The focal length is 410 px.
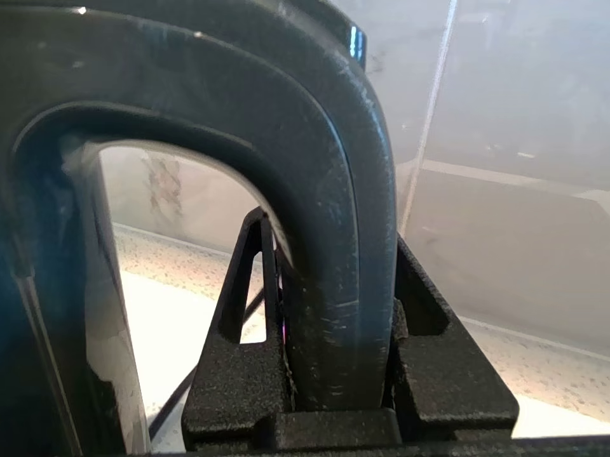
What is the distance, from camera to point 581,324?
0.319 m

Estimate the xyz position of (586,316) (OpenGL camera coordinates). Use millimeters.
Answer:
(211, -66, -315)

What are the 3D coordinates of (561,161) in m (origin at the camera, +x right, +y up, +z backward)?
(0.167, 0.044, -0.274)

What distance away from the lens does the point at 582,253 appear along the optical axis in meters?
0.293

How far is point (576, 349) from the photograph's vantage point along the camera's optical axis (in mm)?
330

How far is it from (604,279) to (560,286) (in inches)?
1.07

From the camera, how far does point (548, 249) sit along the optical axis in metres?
0.301

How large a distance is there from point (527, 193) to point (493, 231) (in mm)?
37

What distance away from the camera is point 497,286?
0.331 meters

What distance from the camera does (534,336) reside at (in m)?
0.338

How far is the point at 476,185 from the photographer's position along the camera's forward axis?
0.302 m

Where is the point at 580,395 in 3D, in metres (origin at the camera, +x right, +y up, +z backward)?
(0.199, -0.122, -0.303)

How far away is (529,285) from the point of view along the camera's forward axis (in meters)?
0.320

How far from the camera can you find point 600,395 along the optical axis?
0.303m
